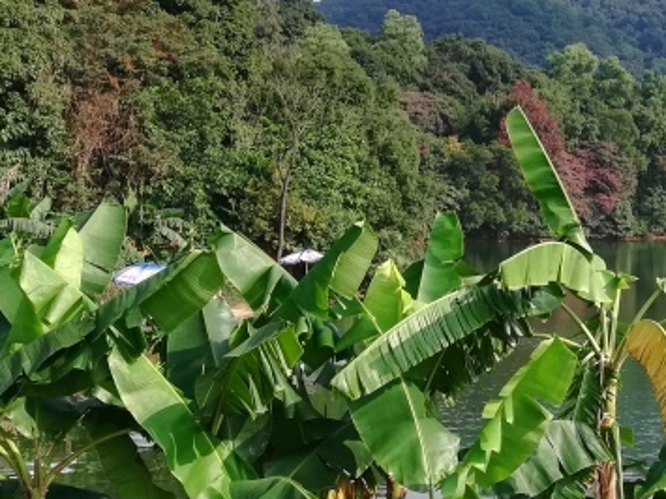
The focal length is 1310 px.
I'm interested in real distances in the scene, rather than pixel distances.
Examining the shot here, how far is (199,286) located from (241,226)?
2302 centimetres

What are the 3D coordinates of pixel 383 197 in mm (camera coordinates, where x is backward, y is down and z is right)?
(-31806, -1244, 1234)

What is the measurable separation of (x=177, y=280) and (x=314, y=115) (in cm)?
2644

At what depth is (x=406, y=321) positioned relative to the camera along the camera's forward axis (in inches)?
200

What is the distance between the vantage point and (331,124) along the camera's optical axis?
31093mm

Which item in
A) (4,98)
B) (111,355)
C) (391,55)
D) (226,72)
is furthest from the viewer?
(391,55)

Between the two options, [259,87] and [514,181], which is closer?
[259,87]

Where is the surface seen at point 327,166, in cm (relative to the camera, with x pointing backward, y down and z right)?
(-2986, -188, -10)

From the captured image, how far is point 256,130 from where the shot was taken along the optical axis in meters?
29.5

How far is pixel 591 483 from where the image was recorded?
6.24m

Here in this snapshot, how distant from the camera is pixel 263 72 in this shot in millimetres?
31806

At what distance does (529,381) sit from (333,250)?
1095mm

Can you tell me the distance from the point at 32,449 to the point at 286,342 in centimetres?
138

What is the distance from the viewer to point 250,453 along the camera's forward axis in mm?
5349

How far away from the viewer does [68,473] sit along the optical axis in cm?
1321

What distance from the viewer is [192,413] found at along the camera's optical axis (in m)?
5.12

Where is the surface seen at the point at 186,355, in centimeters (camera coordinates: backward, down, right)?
(-539, 42, -57)

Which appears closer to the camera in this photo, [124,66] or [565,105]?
[124,66]

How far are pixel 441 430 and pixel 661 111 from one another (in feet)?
171

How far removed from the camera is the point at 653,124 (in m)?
53.6

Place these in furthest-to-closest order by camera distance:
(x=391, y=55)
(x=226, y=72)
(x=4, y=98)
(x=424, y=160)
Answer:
(x=391, y=55) > (x=424, y=160) > (x=226, y=72) > (x=4, y=98)

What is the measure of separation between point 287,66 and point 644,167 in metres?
24.2

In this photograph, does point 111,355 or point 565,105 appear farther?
point 565,105
